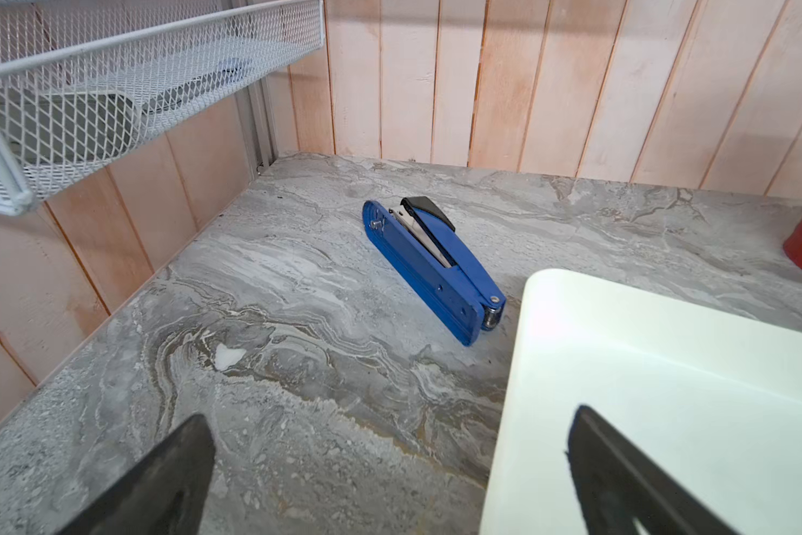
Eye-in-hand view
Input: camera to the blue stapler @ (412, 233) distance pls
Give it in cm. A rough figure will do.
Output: Approx. 30 centimeters.
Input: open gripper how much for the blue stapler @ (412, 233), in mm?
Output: Approx. 52 millimeters.
